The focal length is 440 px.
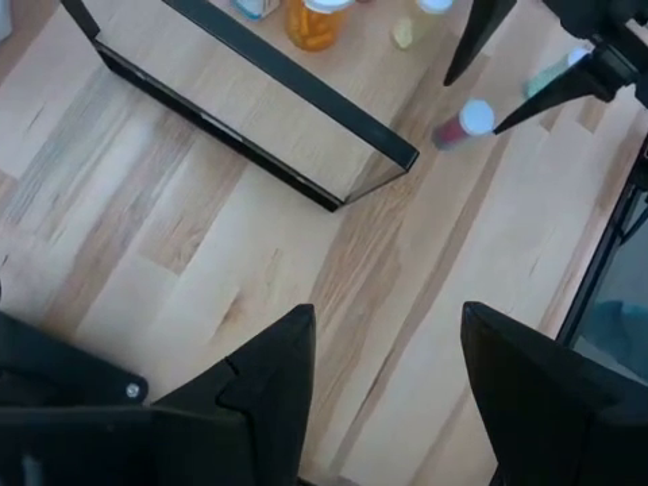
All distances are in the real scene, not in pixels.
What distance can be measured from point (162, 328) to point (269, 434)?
0.970 ft

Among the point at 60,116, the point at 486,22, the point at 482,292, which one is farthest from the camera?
the point at 482,292

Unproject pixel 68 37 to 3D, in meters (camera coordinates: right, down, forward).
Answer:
(-0.190, -0.153, 0.335)

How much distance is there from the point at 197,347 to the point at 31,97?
0.220 meters

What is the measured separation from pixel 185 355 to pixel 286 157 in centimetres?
16.9

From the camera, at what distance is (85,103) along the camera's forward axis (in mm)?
335

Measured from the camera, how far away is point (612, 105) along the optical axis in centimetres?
42.0

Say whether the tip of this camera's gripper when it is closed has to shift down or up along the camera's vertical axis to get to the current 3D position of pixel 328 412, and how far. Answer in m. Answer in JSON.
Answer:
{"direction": "down", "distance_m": 0.119}

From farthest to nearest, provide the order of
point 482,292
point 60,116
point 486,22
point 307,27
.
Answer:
point 482,292 → point 60,116 → point 307,27 → point 486,22

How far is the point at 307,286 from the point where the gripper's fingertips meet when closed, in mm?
253

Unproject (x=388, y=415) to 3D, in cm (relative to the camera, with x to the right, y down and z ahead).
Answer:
(5.5, 14.6, 36.6)

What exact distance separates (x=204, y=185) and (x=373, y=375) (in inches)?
8.16

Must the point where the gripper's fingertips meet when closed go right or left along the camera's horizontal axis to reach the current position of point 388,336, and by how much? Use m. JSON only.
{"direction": "right", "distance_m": 0.039}

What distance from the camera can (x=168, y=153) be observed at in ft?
1.129

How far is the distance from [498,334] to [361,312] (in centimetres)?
28.5

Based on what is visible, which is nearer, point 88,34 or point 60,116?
point 88,34

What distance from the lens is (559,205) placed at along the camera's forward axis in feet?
1.327

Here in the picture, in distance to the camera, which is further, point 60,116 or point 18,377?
point 60,116

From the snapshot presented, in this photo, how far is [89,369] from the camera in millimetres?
306

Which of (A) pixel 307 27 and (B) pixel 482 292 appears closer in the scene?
(A) pixel 307 27

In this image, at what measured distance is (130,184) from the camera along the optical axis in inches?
13.33

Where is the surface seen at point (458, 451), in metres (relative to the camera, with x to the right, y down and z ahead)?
(0.118, 0.184, 0.375)

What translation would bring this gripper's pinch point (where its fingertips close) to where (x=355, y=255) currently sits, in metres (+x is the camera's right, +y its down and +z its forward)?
(0.011, -0.009, 0.259)

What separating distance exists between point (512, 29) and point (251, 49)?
33.0cm

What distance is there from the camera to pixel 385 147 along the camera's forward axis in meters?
0.187

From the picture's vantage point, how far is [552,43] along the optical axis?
1.345 feet

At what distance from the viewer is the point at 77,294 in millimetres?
329
